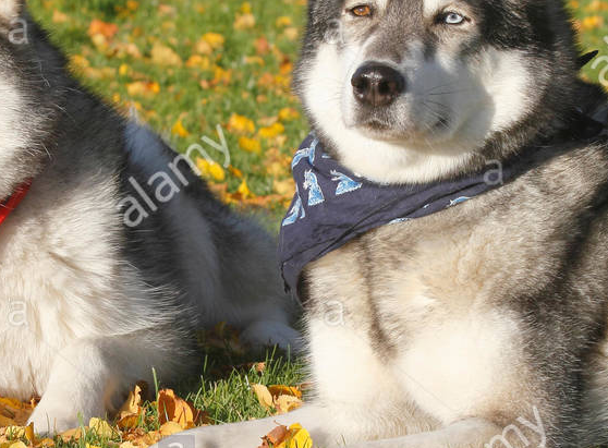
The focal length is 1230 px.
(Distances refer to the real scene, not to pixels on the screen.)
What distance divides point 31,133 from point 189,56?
212 inches

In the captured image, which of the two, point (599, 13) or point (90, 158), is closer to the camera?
point (90, 158)

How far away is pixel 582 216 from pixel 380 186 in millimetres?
761

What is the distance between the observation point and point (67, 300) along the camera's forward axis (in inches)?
204

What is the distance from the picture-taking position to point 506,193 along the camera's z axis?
4522 mm

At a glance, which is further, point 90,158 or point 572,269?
point 90,158

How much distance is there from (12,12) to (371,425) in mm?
2221

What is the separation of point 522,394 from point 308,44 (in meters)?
1.57

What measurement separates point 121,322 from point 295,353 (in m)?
0.94

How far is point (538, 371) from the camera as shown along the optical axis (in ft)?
14.2

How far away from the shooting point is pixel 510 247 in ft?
14.6

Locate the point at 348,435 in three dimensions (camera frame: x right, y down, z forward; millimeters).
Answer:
(167, 797, 4620)

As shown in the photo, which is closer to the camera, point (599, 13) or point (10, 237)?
point (10, 237)

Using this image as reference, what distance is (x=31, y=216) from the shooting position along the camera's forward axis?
203 inches

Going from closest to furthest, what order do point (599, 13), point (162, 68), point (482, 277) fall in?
point (482, 277), point (162, 68), point (599, 13)

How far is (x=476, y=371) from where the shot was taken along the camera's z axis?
4.32 m

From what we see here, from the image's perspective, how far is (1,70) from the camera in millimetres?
4934

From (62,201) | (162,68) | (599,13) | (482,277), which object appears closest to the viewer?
(482,277)

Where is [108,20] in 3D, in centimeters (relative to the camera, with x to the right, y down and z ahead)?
(-177, -185, 1112)

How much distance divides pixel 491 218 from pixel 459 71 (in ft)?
1.82

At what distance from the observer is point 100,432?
4.76 m

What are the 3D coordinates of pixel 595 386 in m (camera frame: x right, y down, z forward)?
(1.09, 0.61, 4.57)

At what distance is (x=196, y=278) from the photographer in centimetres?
613
